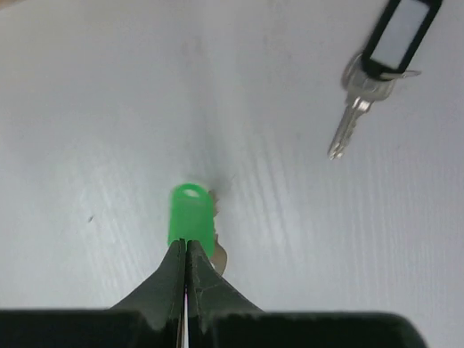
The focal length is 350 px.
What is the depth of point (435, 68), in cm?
17.1
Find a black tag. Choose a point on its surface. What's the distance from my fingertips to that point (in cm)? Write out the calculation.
Where the fingertips would meet: pixel (187, 247), depth ≈ 14.9 cm
Black tag: pixel (410, 12), depth ≈ 16.4 cm
Ahead = object depth − fingertip depth = 16.4 − 14.9 = 1.5 cm
Right of the fingertips ≈ 10.6 cm
Down from the fingertips ≈ -10.9 cm
Total distance = √(ahead² + right² + down²) = √(1.5² + 10.6² + (-10.9)²) = 15.3 cm
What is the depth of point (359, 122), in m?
0.18
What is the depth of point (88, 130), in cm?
18.8
